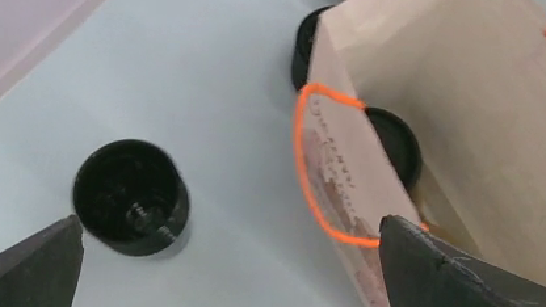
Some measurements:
In the pointing direction, the distance still to close between the jaws and the brown cardboard cup carrier at (x=534, y=180) is 5.5 inches.
To reach the brown cardboard cup carrier at (x=534, y=180), the hand has to go right.
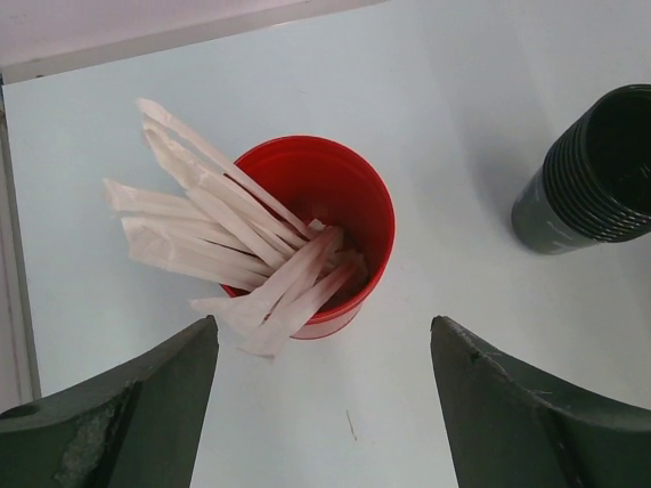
In the pointing direction, the distance still to close between the jaws and the red cup at (x=317, y=177) is 6.3 inches.
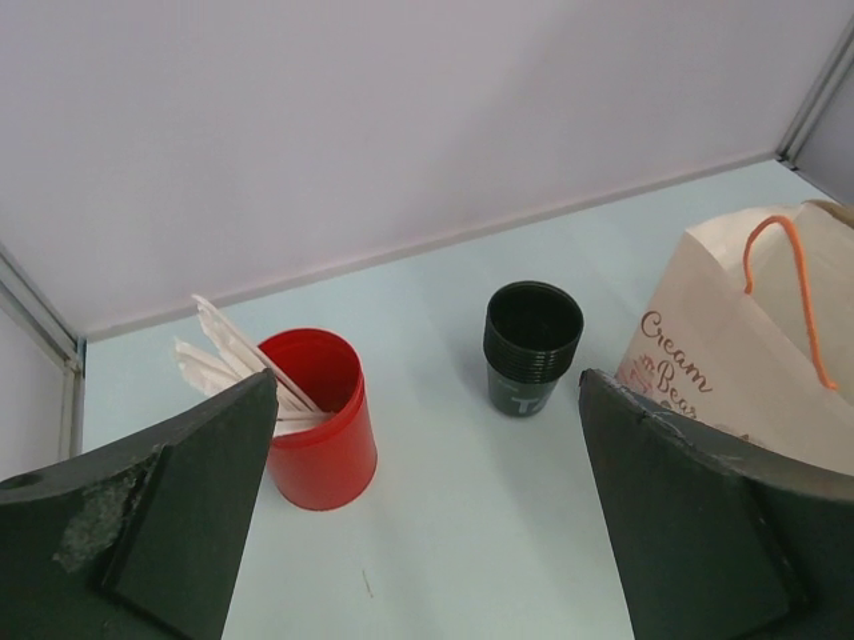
In the pointing direction, the distance still to close between the jaws and the bag at (x=742, y=346) is 4.5 inches.
